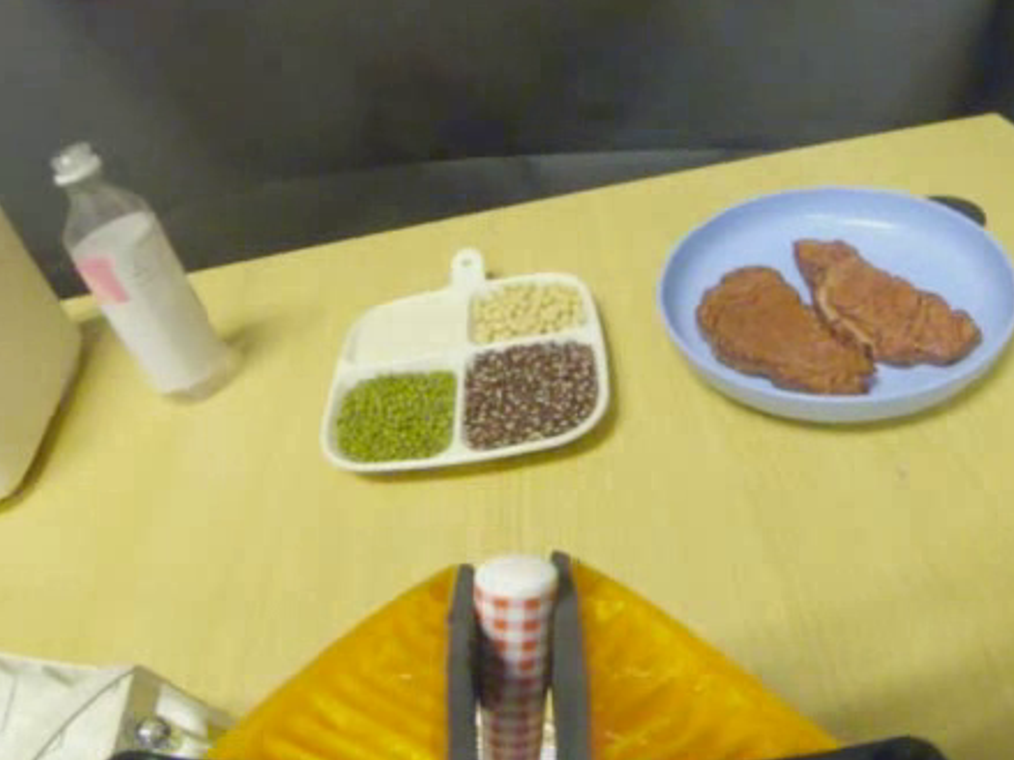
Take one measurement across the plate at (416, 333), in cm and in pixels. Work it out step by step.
Actual size ~ 16.1 cm
Opposite edges: (333, 375), (601, 339)
Size in pixels = sqrt((601 - 333)**2 + (375 - 339)**2) = 270 px
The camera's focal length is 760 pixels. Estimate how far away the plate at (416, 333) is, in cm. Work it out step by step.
Depth = focal length * actual size / size in pixels = 760 * 16.1 / 270 = 45.3 cm
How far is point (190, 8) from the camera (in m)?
0.65
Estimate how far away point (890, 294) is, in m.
0.38
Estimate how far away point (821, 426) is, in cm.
33.6
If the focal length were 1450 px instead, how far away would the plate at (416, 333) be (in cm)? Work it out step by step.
Depth = focal length * actual size / size in pixels = 1450 * 16.1 / 270 = 86.5 cm
